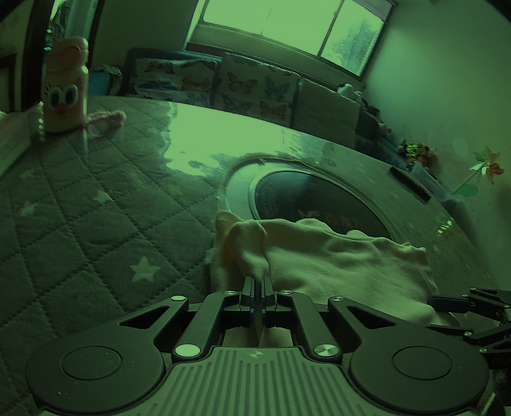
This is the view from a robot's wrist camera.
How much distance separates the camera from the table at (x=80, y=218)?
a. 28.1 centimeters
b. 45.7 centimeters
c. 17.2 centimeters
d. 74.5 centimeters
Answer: c.
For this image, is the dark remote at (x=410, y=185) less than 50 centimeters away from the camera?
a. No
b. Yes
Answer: a.
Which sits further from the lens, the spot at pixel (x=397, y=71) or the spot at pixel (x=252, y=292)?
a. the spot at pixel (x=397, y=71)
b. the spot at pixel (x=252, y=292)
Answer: a.
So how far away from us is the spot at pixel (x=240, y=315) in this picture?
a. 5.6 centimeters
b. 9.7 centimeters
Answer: b.
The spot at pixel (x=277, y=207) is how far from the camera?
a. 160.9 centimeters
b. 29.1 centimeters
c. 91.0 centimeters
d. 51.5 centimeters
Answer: b.
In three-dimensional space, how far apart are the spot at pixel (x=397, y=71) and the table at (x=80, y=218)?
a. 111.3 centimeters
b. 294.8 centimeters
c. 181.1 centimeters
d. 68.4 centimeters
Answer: b.
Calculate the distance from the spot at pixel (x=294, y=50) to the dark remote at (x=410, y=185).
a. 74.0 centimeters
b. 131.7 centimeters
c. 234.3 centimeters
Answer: c.
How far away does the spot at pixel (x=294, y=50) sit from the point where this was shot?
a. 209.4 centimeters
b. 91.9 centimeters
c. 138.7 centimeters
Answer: a.
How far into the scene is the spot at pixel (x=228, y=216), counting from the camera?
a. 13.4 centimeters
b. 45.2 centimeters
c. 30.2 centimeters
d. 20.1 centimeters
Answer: d.
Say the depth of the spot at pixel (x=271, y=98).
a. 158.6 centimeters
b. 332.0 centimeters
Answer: a.
